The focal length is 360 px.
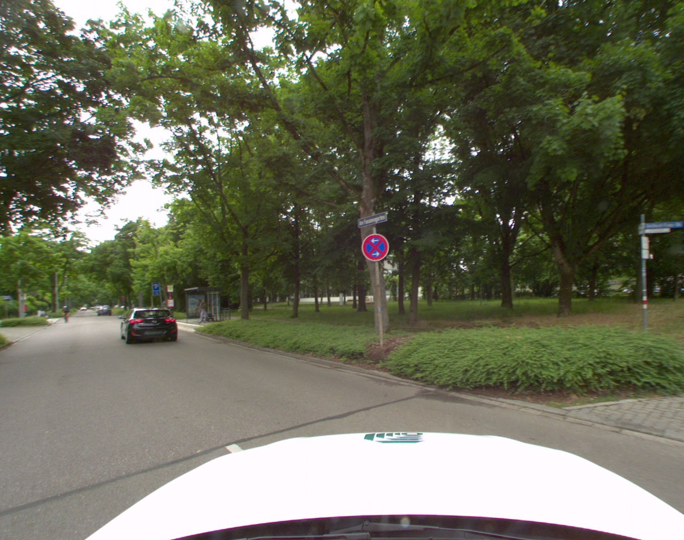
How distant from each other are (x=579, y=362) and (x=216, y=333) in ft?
52.0

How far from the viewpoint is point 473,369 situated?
18.2 feet

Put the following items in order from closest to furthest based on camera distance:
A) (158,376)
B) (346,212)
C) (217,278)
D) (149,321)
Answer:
1. (158,376)
2. (346,212)
3. (149,321)
4. (217,278)

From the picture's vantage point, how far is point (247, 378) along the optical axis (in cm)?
752

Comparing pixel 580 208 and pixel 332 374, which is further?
pixel 580 208

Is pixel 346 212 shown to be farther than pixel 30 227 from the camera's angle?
No

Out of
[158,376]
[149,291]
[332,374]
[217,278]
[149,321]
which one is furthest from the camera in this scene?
[149,291]

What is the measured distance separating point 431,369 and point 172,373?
235 inches

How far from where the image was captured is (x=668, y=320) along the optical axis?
11332mm

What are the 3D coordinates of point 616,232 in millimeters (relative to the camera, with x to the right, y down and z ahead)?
(10944, -1481, 13112)

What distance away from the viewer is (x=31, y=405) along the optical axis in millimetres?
6449

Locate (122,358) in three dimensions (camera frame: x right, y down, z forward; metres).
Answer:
(-6.51, 2.68, 11.72)

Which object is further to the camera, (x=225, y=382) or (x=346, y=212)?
(x=346, y=212)

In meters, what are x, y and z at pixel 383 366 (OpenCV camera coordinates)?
(0.90, 2.02, 7.43)

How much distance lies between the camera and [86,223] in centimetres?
2236

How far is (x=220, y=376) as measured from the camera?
26.2 ft

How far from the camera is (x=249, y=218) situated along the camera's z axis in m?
17.7

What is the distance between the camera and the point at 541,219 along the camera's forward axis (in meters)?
12.0

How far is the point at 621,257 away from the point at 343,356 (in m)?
24.3

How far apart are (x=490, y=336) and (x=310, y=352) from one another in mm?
5246

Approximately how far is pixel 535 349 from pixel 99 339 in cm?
2055

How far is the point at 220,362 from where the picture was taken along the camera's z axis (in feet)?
33.3

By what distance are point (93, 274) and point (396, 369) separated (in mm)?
57591
